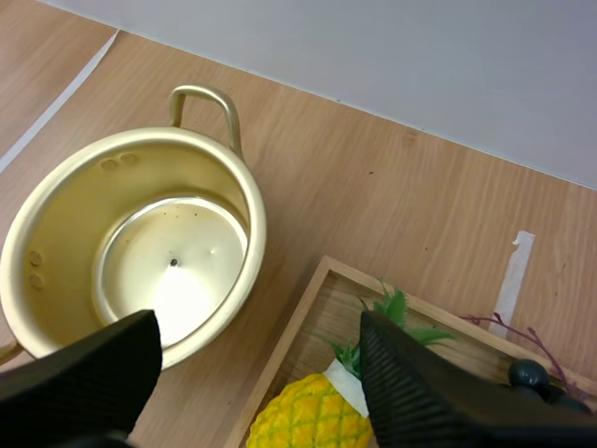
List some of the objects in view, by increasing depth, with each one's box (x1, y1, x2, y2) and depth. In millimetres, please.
- yellow toy pineapple: [247, 287, 451, 448]; 185 mm
- wooden tray: [225, 257, 597, 448]; 259 mm
- gold metal pot: [0, 86, 266, 368]; 301 mm

